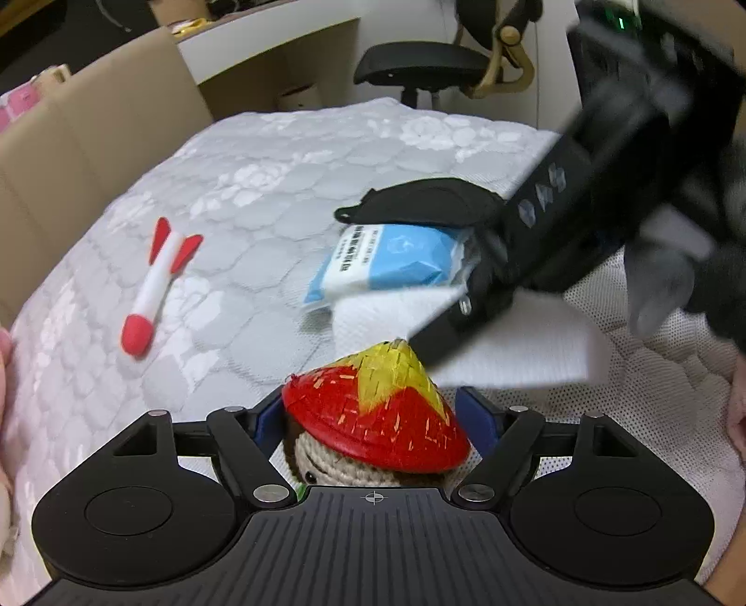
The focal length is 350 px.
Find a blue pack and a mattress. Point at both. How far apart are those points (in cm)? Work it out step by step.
Blue pack: pixel (371, 257), depth ≈ 23.6 cm
Mattress: pixel (260, 183), depth ≈ 42.9 cm
Difference in the image plane ≈ 20.0 cm
Depth difference = 42.9 - 23.6 = 19.3 cm
Distance = sqrt(difference in the image plane^2 + depth difference^2) = sqrt(20.0^2 + 19.3^2) = 27.8 cm
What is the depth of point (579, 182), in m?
0.084
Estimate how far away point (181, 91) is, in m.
0.638
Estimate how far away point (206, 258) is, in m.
0.353
